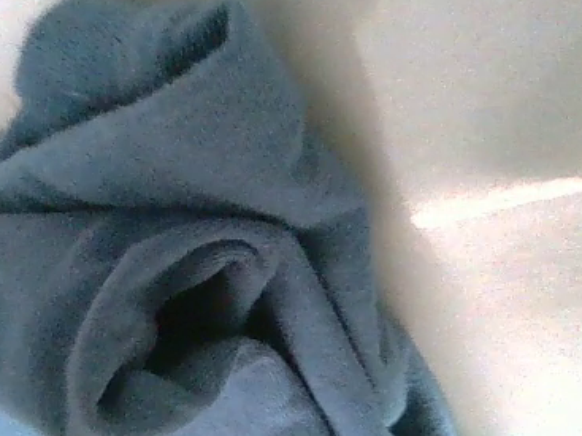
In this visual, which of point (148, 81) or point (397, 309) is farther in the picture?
point (397, 309)

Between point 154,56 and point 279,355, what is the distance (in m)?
0.053

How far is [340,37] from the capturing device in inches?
3.31

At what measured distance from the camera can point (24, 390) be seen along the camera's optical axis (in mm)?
93

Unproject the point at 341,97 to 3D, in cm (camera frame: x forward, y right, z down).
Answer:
(9.0, 0.7, -1.7)

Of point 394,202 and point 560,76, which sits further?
point 394,202

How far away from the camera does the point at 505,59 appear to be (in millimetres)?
80

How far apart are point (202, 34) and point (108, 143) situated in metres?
0.020

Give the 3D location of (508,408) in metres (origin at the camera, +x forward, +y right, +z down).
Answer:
(0.131, 0.044, 0.039)

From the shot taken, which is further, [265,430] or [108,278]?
[265,430]

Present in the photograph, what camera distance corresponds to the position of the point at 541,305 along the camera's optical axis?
0.350ft

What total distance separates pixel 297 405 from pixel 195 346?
0.021 m

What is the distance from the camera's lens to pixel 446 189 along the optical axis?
3.78 inches

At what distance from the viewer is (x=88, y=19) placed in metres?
0.088

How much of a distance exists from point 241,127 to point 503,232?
43mm

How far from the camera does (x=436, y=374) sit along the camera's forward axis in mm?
131

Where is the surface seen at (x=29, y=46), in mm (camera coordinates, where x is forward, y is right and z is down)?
(92, -39, -26)

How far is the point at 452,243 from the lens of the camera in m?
0.104

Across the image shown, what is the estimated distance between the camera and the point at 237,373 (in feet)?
0.342

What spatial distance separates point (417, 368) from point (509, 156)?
0.052 m
